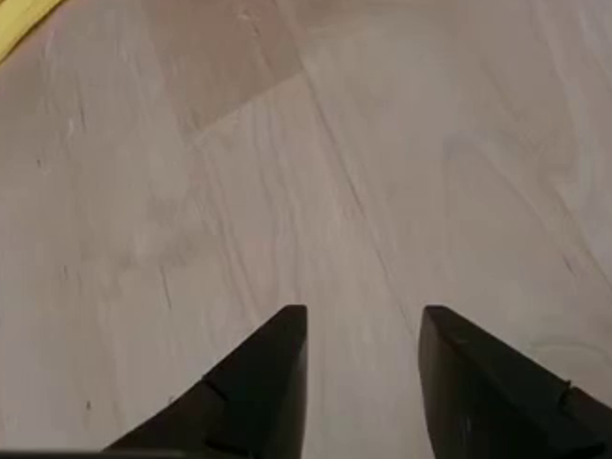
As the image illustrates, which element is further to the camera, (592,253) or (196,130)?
(196,130)

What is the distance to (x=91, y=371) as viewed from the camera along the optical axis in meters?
0.197

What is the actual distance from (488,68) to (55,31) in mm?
175

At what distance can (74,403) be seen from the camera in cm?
19.6

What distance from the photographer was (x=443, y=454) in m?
0.090

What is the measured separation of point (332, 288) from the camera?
17.0cm

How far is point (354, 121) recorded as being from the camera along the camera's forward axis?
18.1cm

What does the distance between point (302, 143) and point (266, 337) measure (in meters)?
0.105

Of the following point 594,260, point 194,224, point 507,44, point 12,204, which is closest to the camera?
point 594,260

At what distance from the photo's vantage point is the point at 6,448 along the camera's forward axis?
0.202 meters

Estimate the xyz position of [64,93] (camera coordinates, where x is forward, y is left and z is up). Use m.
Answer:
(0.236, 0.093, 0.053)

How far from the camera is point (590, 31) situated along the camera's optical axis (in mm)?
159

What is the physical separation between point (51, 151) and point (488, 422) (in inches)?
8.00

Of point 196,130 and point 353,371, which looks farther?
point 196,130

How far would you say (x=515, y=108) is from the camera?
162 millimetres

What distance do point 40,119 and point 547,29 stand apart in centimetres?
18.4

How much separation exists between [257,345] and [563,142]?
10.6 centimetres

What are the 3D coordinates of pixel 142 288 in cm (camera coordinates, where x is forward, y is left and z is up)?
(19.7, 5.3, -1.9)

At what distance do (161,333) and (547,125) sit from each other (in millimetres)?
127

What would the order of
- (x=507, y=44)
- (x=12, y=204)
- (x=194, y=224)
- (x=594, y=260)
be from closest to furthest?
(x=594, y=260)
(x=507, y=44)
(x=194, y=224)
(x=12, y=204)

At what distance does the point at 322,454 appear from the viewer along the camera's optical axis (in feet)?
0.523

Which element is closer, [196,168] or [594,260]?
[594,260]

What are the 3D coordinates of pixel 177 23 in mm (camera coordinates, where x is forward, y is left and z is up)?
(221, 46, 74)
